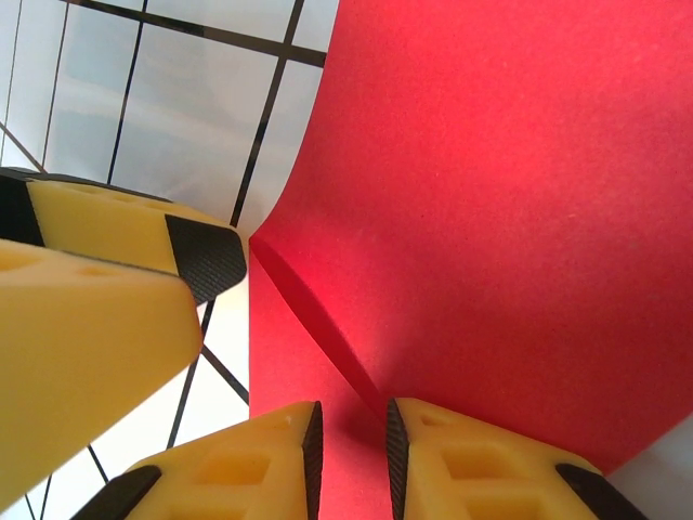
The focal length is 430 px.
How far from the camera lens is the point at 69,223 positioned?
4.61 inches

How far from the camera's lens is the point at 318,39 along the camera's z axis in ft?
0.38

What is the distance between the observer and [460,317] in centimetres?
8.4

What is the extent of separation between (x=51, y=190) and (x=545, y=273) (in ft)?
0.41

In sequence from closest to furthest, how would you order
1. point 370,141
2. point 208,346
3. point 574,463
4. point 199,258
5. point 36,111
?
point 574,463, point 370,141, point 199,258, point 208,346, point 36,111

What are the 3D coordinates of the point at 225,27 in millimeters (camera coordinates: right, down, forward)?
(-40, -79, 142)

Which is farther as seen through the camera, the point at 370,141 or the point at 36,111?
the point at 36,111

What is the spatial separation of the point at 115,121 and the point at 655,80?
8.16 inches

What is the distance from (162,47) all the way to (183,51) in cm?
1.7

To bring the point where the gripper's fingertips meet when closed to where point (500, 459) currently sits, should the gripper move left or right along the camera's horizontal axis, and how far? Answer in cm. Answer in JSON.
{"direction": "right", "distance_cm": 2.3}

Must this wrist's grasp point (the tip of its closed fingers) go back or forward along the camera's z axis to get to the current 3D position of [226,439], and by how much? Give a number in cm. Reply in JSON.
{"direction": "back", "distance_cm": 2.1}

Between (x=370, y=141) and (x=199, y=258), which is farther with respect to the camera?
(x=199, y=258)

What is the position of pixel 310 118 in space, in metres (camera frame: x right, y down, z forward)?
(-0.009, -0.038, 0.112)

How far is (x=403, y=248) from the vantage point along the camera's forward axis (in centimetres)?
9.2

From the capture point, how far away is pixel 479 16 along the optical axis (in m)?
0.08

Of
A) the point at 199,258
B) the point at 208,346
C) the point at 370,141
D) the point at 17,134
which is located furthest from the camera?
the point at 17,134

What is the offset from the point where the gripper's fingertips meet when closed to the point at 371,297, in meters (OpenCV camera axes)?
(0.004, -0.027, 0.004)

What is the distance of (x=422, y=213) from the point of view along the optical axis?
8.9 centimetres

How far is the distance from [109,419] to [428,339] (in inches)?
2.31

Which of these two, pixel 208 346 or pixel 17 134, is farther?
pixel 17 134

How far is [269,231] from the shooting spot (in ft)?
0.40

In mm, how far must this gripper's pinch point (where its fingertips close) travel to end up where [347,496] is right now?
22

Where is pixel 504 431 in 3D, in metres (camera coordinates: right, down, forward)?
(0.027, 0.029, 0.073)

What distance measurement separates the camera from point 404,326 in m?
0.09

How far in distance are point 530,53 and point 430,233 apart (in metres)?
0.04

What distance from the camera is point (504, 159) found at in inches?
3.11
